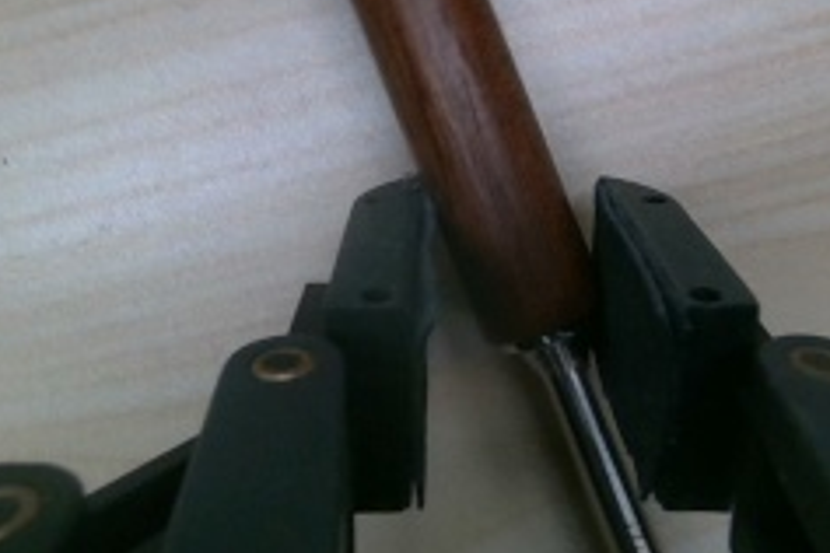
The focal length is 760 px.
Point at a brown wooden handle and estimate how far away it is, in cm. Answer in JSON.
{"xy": [450, 75], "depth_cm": 8.6}
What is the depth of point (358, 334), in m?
0.071
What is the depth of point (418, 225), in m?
0.085
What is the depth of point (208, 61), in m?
0.112
